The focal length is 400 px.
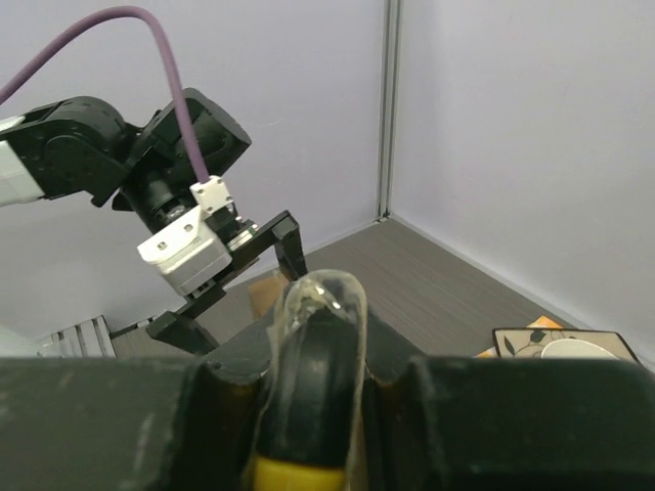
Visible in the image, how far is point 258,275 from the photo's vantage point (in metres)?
0.89

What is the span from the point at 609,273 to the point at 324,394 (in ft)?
2.57

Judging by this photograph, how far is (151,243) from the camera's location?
25.6 cm

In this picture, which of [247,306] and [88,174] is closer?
[88,174]

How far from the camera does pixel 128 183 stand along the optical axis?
12.97 inches

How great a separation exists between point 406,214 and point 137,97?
2.225 feet

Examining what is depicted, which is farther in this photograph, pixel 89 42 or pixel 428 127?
pixel 428 127

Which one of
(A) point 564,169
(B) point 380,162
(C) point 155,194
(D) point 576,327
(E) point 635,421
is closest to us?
(E) point 635,421

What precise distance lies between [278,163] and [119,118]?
53.7 cm

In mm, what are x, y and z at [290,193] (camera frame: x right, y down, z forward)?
(-88, -117, 915)

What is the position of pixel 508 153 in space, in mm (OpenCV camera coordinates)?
(340, -173, 757)

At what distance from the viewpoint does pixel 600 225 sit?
0.67 metres

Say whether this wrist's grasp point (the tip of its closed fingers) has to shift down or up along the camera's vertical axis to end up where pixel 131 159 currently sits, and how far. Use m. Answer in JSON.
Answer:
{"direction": "up", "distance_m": 0.086}

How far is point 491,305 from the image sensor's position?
0.78 meters

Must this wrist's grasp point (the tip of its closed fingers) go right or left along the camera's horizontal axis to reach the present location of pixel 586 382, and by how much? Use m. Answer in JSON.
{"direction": "right", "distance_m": 0.024}

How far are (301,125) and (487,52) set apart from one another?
380 mm

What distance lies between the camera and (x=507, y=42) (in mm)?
683

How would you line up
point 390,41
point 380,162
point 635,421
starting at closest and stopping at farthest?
point 635,421, point 390,41, point 380,162

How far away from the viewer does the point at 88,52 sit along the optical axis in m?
0.58

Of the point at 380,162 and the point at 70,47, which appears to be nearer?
the point at 70,47

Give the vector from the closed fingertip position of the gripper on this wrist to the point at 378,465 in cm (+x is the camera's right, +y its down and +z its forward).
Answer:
(1.0, 1.5, -8.9)

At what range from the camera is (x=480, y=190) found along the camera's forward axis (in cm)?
83.7

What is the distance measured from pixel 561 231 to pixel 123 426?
82.0 centimetres

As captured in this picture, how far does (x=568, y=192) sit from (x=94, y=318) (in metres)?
0.91

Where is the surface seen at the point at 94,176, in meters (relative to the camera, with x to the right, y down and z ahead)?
(-0.180, -0.053, 0.305)

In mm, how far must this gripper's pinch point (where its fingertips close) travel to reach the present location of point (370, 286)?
698

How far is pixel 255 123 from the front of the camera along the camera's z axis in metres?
0.79
